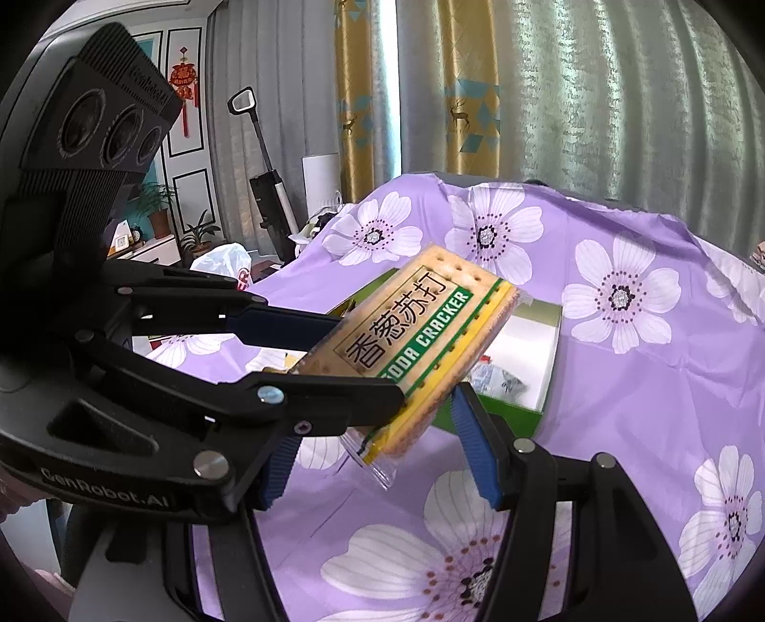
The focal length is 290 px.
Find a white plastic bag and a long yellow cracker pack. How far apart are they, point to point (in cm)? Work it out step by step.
White plastic bag: pixel (229, 260), depth ≈ 81.3 cm
Long yellow cracker pack: pixel (426, 327), depth ≈ 12.1 cm
Difference in the image plane ≈ 52.5 cm
Depth difference = 81.3 − 12.1 = 69.2 cm
Distance = √(difference in the image plane² + depth difference²) = √(52.5² + 69.2²) = 86.9 cm
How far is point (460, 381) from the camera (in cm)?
11.3
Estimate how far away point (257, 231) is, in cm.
192.0
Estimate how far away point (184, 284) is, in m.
0.11
